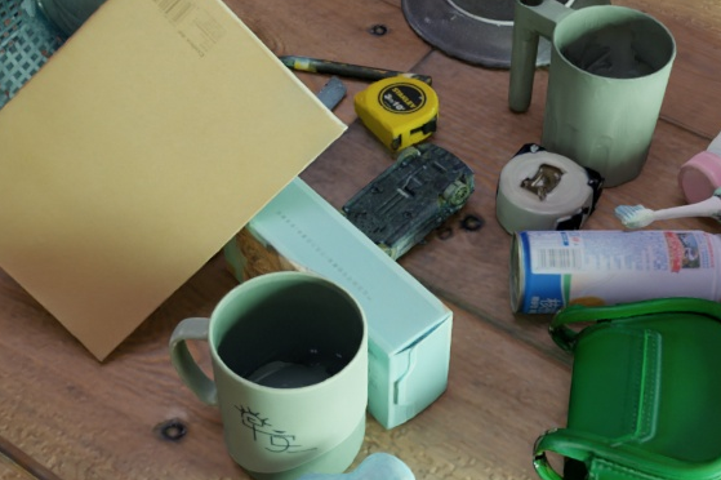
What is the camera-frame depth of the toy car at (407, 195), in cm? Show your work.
Opposite edges: (369, 239), (456, 156)
Physical span parallel to the image plane ≈ 8.2 cm
Apparent span = √((456 - 369)² + (239 - 156)²) = 120 px
Focal length ≈ 1180 px
Depth = focal length × physical span / apparent span = 1180 × 8.2 / 120 = 80.6 cm
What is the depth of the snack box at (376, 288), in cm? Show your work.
Opposite edges: (259, 211), (442, 394)
Physical span parallel to the image plane ≈ 15.9 cm
Apparent span = √((442 - 259)² + (394 - 211)²) = 259 px
Depth = focal length × physical span / apparent span = 1180 × 15.9 / 259 = 72.4 cm
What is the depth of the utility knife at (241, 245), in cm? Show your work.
Opposite edges: (347, 86), (236, 275)
Physical span parallel to the image plane ≈ 15.8 cm
Apparent span = √((347 - 236)² + (275 - 86)²) = 219 px
Depth = focal length × physical span / apparent span = 1180 × 15.8 / 219 = 85.1 cm
